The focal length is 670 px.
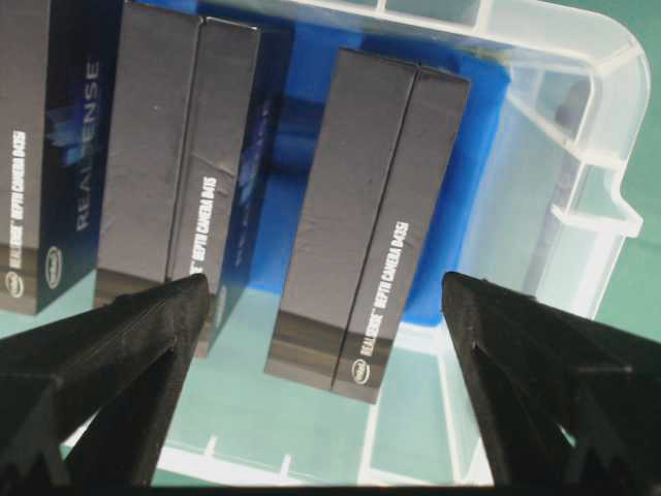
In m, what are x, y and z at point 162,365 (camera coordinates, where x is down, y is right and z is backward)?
(0.022, -0.033, -0.135)

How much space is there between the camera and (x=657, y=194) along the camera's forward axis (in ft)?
1.197

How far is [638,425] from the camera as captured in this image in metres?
0.080

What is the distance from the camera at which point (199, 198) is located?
0.910 ft

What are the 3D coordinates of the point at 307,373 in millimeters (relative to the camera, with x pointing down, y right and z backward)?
(52, -9, -299)

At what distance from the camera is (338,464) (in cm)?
27.4

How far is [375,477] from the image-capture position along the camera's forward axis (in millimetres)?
268

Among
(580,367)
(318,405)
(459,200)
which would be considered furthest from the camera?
(459,200)

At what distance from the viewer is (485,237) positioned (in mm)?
317

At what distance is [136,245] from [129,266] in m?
0.010

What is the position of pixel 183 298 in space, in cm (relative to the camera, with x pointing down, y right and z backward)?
(0.9, -3.1, -14.4)

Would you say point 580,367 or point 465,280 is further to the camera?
point 465,280

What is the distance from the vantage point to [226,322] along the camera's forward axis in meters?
0.351

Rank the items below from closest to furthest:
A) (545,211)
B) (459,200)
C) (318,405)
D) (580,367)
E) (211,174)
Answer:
(580,367)
(545,211)
(211,174)
(318,405)
(459,200)

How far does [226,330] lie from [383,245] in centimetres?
11.2

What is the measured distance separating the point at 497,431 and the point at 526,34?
12.8 cm

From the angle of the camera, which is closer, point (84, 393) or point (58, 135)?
point (84, 393)

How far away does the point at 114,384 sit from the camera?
0.111 metres

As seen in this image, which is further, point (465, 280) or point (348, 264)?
point (348, 264)

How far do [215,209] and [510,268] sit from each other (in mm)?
122

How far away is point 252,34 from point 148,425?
0.565ft

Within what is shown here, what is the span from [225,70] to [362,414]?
16.1cm

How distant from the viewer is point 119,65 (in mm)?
265
